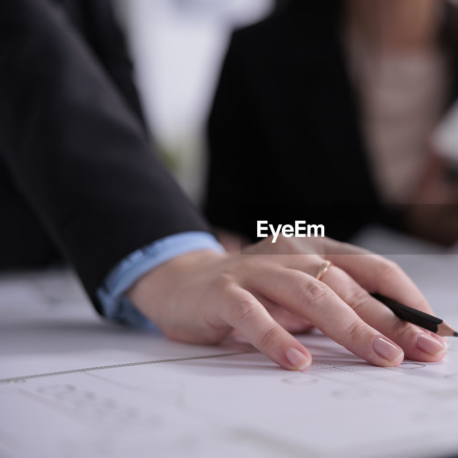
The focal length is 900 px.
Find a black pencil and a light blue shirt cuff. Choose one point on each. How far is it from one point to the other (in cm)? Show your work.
Black pencil: pixel (417, 317), depth ≈ 49.0 cm
Light blue shirt cuff: pixel (142, 267), depth ≈ 55.6 cm
Offset across the image ≈ 16.5 cm
Depth offset = 55.6 - 49.0 = 6.6 cm
Distance = √(offset across the image² + depth offset²) = √(16.5² + 6.6²) = 17.8 cm
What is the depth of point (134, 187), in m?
0.573
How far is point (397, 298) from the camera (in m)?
0.525
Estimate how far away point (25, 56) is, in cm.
61.2
